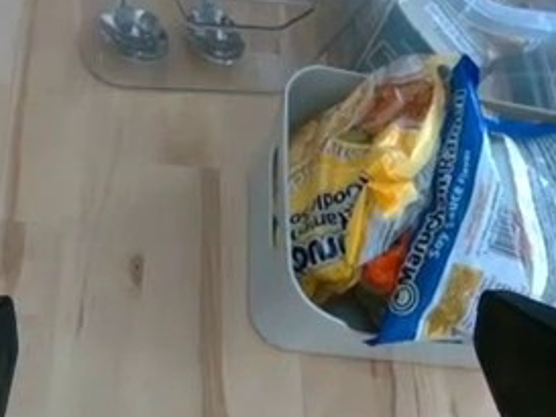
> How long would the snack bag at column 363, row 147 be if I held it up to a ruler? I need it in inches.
4.6 in.
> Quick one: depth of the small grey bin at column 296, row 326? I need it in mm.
I'd say 328 mm.
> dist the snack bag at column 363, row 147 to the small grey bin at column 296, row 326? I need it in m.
It comes to 0.093 m.
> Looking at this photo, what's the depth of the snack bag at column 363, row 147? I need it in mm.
I'd estimate 310 mm.
